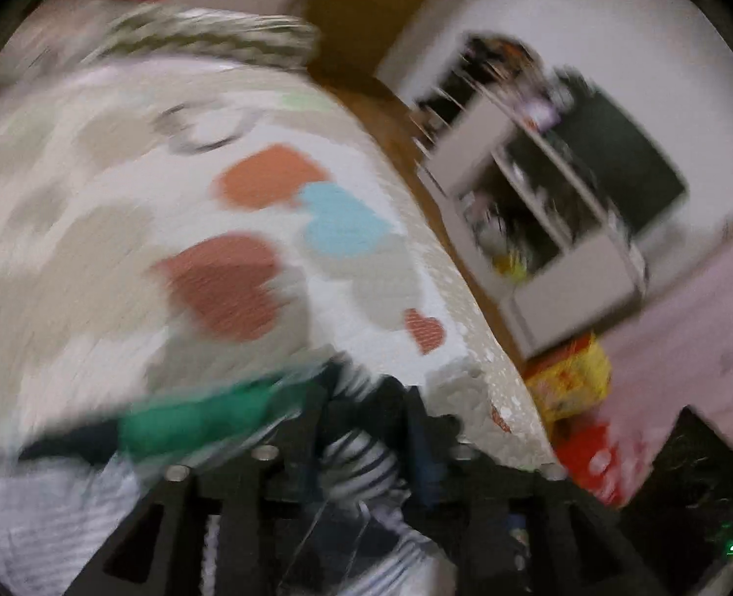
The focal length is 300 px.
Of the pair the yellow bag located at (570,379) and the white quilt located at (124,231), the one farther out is the yellow bag.
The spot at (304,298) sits 21.5 cm from the camera.
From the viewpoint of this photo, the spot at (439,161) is 151.4 cm away.
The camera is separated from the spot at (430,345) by 25.7 cm.
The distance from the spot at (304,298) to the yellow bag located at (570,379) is 118.7 cm.
